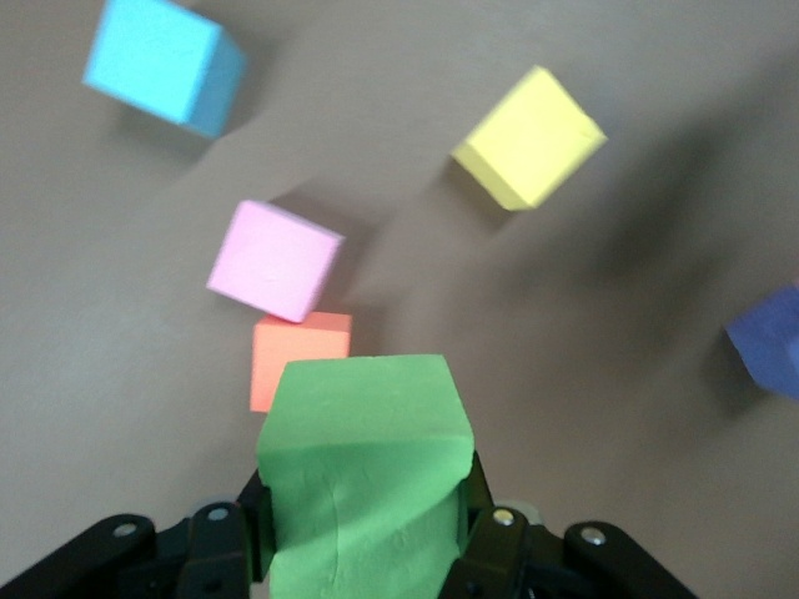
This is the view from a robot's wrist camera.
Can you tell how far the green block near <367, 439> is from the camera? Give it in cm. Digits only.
12.7
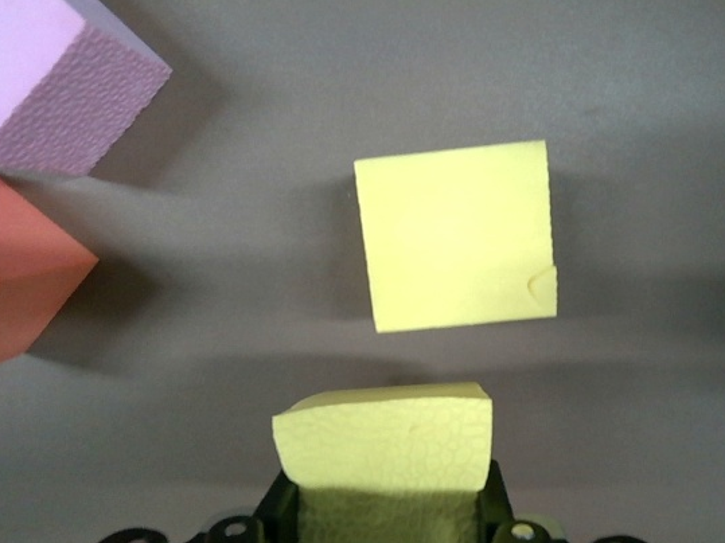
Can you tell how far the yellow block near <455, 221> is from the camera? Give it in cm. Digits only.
17.5
